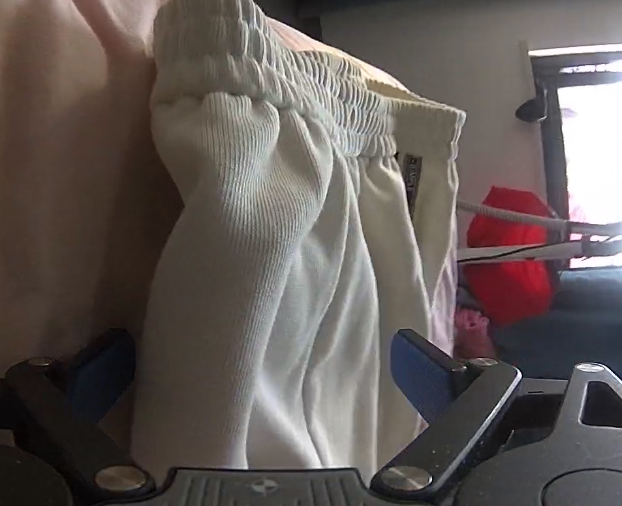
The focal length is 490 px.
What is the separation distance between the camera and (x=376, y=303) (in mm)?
289

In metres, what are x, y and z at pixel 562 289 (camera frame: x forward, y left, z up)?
(1.536, -0.877, -0.138)

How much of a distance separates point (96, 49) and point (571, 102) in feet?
6.276

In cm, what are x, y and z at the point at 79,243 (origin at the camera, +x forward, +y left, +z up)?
(14.6, 7.5, 0.2)

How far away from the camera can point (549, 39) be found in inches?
59.76

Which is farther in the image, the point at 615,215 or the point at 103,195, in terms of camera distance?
the point at 615,215

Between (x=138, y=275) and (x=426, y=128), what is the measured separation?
0.295 m

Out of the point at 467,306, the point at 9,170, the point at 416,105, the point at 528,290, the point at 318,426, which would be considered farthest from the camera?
the point at 467,306

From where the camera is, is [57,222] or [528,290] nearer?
[57,222]

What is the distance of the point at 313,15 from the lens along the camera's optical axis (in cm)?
174.3

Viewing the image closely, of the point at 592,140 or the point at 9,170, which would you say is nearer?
the point at 9,170

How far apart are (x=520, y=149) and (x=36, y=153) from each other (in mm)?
1744

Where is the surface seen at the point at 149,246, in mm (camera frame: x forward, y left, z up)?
(169, 58, 2)

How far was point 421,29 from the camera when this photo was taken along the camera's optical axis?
1.665m

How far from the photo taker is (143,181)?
0.168 metres

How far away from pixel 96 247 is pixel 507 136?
1721 mm

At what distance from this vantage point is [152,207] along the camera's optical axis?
0.170 metres

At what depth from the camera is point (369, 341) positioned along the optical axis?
299 mm

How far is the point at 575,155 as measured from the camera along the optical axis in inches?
65.43

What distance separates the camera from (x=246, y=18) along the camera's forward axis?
6.00 inches

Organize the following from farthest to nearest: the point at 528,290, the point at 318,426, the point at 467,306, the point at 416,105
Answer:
the point at 467,306 > the point at 528,290 > the point at 416,105 > the point at 318,426

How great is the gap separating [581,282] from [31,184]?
5.673ft

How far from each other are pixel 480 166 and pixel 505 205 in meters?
0.351
